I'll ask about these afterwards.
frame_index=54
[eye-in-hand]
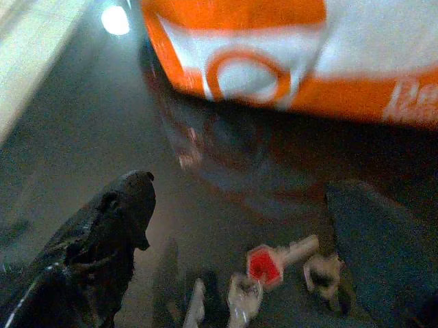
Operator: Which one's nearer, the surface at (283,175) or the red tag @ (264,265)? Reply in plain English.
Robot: Looking at the surface at (283,175) and the red tag @ (264,265), what sits nearer the lens is the red tag @ (264,265).
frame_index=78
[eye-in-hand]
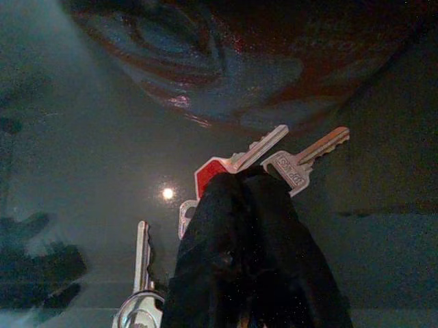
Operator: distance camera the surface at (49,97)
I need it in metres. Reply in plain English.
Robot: The camera depth at the surface at (49,97) is 0.145 m.
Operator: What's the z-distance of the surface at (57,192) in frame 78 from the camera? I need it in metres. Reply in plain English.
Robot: From where the picture was taken, the surface at (57,192) in frame 78 is about 0.133 m away.
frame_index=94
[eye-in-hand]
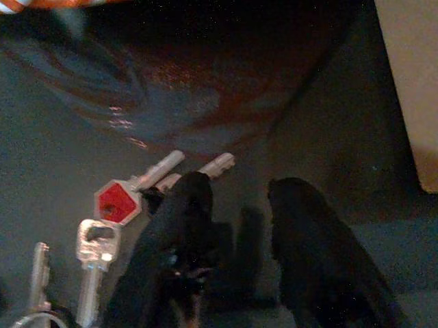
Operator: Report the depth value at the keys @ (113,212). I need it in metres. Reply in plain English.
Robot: Measured from the camera, the keys @ (113,212) are 0.129 m away.
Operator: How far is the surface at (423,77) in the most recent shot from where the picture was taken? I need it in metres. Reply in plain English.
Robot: From the lens, the surface at (423,77) in the most recent shot is about 0.131 m away.
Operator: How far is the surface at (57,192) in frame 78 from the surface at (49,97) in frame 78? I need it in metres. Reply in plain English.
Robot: In the real scene, the surface at (57,192) in frame 78 and the surface at (49,97) in frame 78 are separated by 0.051 m, point to point.
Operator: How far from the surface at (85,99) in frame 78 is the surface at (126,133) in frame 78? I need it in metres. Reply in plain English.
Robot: Measured in 3D, the distance from the surface at (126,133) in frame 78 to the surface at (85,99) in frame 78 is 0.031 m.
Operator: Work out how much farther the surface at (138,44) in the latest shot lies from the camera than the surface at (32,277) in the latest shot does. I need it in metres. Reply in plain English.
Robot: Seen from the camera, the surface at (138,44) in the latest shot lies further off than the surface at (32,277) in the latest shot by about 0.037 m.
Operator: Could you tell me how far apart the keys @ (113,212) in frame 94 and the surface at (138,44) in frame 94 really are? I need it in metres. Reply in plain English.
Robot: In the real scene, the keys @ (113,212) in frame 94 and the surface at (138,44) in frame 94 are separated by 0.094 m, point to point.
